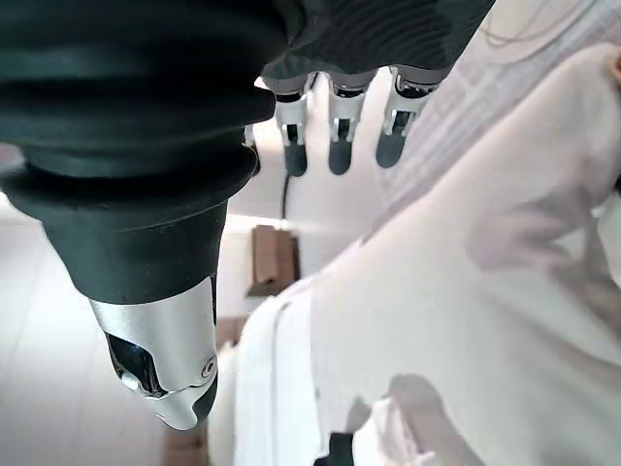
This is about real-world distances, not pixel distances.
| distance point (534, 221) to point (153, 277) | 422 millimetres |
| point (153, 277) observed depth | 85 millimetres |
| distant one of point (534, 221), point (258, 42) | point (534, 221) |
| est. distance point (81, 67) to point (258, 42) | 35 millimetres |
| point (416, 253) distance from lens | 446 millimetres |
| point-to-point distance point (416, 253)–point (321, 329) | 290 millimetres |
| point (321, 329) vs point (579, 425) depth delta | 371 millimetres |
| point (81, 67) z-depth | 53 millimetres |
